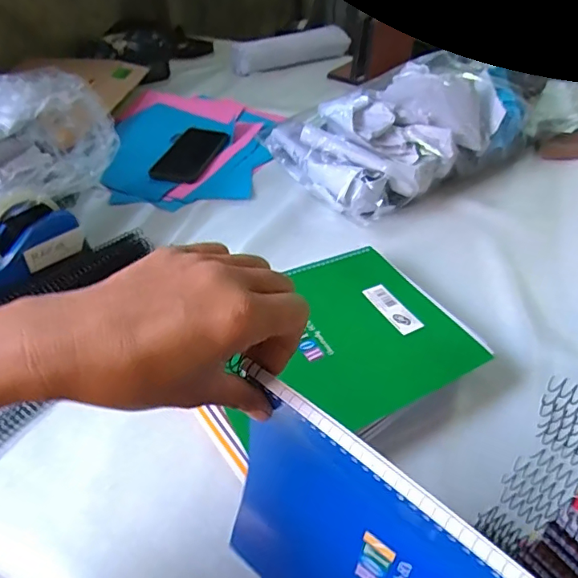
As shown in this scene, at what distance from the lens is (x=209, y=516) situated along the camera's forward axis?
0.389 metres

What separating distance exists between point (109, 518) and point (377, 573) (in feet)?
0.754

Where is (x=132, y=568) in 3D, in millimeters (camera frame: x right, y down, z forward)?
(-119, 212, 370)

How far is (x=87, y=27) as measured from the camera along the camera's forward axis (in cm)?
128.3

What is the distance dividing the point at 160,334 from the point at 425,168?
1.876ft

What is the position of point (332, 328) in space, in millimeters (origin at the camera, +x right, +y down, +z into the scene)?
(44, 40, 487)

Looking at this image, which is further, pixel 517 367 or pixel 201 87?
pixel 201 87

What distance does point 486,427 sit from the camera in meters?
0.459

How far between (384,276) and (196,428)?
10.15 inches

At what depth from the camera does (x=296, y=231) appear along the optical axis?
2.252ft

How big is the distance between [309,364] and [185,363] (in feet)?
0.840

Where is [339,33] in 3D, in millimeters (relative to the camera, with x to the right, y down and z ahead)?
(122, -624, 1188)

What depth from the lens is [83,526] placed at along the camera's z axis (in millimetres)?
394

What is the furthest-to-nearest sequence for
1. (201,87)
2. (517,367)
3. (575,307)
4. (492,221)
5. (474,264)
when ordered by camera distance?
(201,87)
(492,221)
(474,264)
(575,307)
(517,367)

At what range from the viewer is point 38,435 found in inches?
17.80

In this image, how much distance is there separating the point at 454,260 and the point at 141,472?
45.3cm

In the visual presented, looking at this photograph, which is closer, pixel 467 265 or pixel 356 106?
pixel 467 265

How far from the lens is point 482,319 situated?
55.3cm

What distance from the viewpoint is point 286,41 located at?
1.160m

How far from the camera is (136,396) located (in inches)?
8.18

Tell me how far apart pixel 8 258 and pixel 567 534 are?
0.581m

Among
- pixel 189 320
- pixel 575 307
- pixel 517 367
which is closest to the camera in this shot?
pixel 189 320

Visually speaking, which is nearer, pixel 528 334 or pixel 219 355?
pixel 219 355
